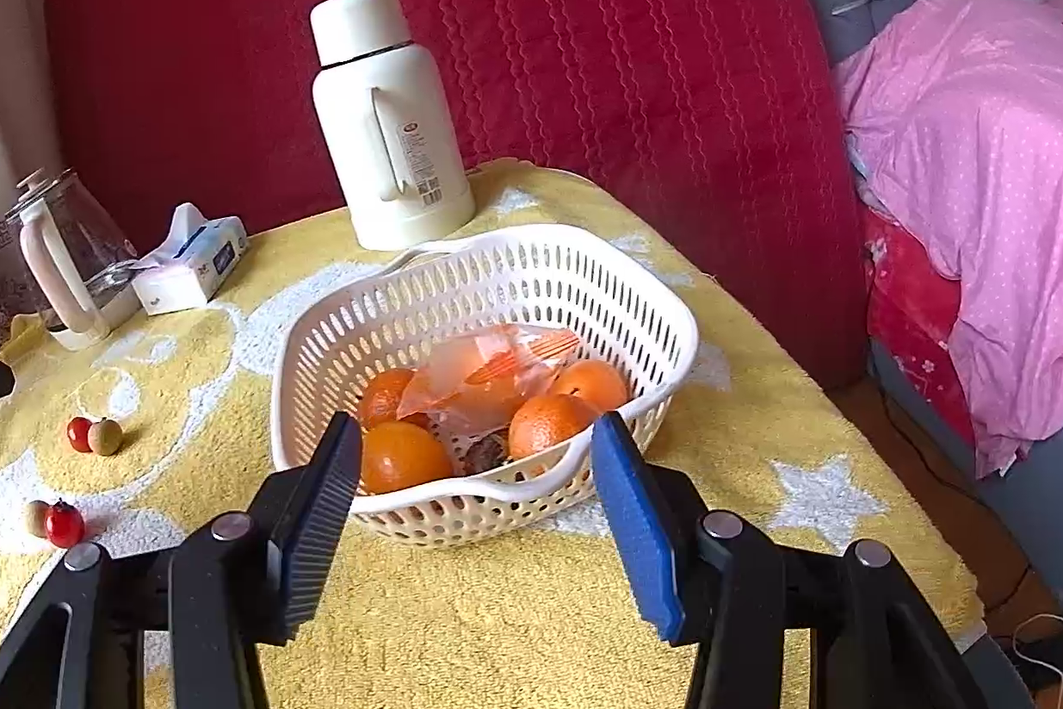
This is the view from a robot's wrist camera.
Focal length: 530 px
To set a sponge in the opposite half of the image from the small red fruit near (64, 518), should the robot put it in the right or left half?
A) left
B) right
B)
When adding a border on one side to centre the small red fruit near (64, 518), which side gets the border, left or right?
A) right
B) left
B)
